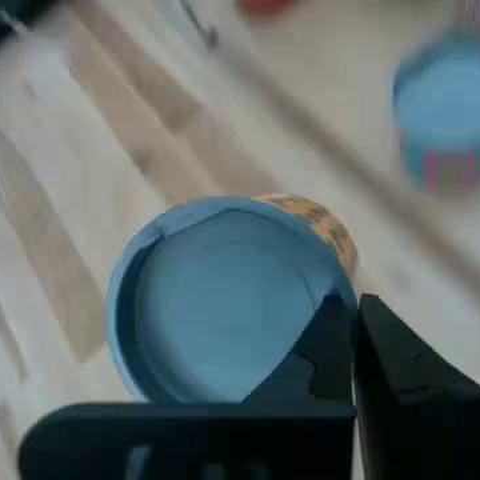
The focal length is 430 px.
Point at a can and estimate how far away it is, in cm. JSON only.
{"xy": [460, 78], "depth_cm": 22.6}
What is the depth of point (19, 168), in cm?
45.3
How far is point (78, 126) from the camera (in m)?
0.45
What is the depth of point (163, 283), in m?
0.12
